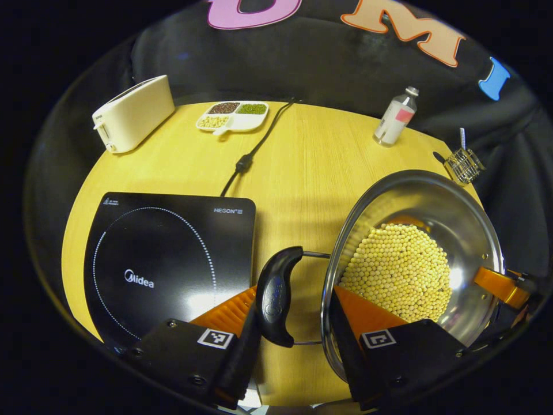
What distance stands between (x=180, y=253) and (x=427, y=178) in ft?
0.913

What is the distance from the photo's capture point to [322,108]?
445 millimetres

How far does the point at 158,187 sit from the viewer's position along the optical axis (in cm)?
27.2

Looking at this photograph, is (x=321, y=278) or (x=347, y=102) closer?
(x=321, y=278)

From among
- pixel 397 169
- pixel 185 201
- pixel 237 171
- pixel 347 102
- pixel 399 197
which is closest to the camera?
pixel 399 197

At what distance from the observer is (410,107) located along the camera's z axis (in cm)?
25.5

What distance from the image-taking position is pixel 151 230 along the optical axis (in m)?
0.184

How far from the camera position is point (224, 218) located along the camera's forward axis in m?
0.201

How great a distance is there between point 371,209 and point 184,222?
0.659ft

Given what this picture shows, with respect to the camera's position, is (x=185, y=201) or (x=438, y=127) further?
(x=438, y=127)

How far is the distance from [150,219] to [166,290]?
3.86 inches

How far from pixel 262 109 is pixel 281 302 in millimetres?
453

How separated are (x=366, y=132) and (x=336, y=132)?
9.2 cm

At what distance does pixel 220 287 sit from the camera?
161 mm

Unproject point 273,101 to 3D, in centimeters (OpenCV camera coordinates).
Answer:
(-1.9, -33.5, 43.6)

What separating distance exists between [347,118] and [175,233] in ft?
1.638

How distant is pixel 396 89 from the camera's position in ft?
1.027

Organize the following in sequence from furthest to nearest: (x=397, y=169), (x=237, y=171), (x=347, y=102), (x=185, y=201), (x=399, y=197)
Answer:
(x=347, y=102)
(x=397, y=169)
(x=237, y=171)
(x=185, y=201)
(x=399, y=197)

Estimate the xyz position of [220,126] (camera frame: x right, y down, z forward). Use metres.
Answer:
(-0.123, -0.194, 0.346)

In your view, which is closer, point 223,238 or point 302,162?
point 223,238

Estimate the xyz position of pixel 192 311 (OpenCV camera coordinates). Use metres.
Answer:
(-0.089, 0.115, 0.143)

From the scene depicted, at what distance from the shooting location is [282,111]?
41.6 cm

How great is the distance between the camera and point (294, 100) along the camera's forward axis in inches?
16.71
